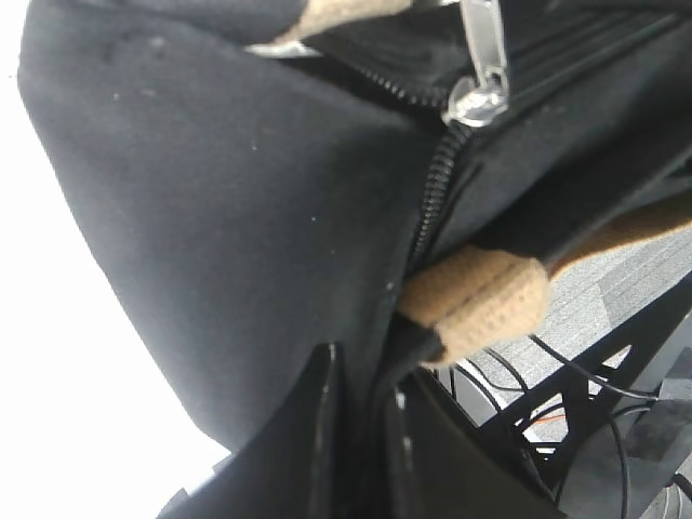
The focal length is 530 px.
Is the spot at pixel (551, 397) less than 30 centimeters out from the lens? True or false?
False
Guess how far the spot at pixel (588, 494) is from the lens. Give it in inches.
19.3 inches
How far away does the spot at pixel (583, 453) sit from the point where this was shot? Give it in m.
0.480 meters
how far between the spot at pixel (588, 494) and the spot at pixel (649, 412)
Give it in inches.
3.7 inches
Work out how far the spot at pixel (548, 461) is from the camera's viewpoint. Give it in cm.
50.0 centimeters
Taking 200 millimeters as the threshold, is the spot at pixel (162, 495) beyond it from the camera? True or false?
True
